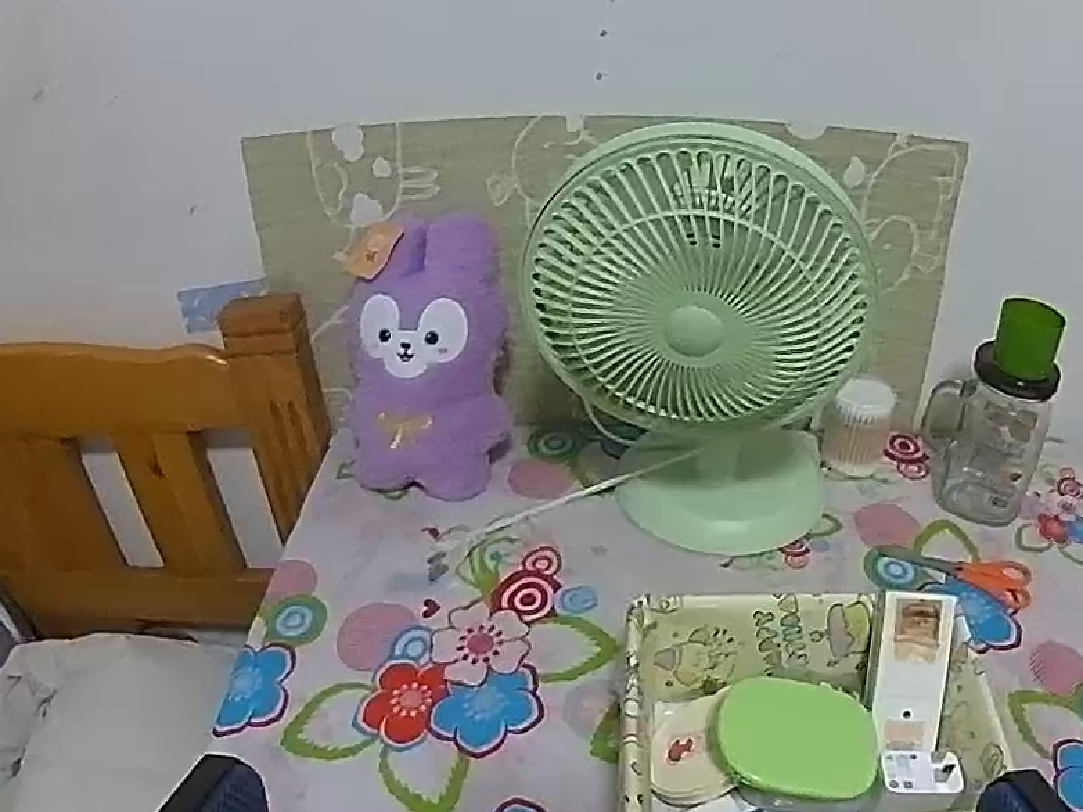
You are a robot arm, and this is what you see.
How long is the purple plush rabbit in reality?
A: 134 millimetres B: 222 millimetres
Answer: B
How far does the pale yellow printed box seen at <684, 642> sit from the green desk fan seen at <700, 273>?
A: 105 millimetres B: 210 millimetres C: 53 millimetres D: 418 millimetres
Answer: B
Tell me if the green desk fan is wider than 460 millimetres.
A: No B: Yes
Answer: A
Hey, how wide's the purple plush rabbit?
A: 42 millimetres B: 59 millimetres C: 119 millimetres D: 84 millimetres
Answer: C
